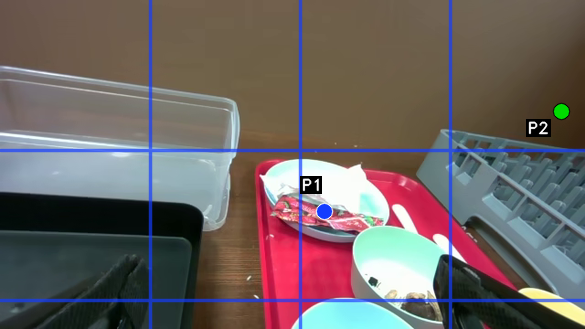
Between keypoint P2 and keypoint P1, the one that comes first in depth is keypoint P1.
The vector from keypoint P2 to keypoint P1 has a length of 0.78 m.
